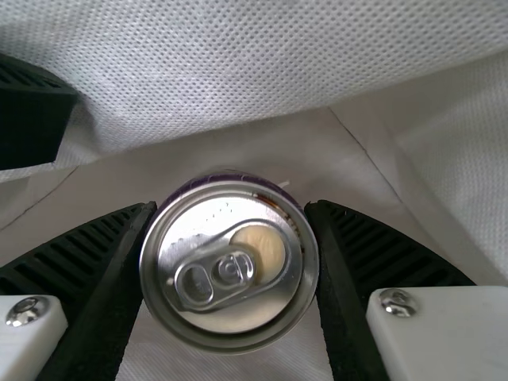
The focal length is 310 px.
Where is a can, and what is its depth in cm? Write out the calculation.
Location: (230, 258)
Edges: (208, 350), (251, 176)
Size in the image = √((251 − 208)² + (350 − 176)²) = 179 px
Physical size ≈ 5.4 cm
Distance from the camera = focal length × physical size / size in the image = 310 × 5.4 / 179 = 9.4 cm
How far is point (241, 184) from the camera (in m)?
0.094
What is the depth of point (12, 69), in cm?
7.4
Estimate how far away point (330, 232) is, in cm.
9.5
